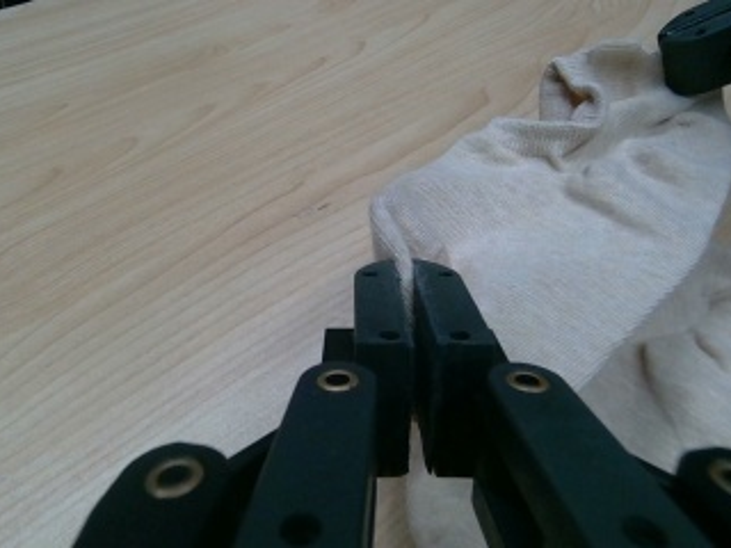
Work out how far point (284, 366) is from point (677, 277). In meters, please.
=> Approx. 0.128 meters.
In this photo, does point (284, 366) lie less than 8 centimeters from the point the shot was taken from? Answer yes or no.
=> No.
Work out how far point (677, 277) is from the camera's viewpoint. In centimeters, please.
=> Approx. 11.8 centimeters.
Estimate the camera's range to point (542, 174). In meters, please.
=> Approx. 0.162 meters.
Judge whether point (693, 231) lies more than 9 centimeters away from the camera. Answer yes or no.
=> Yes.
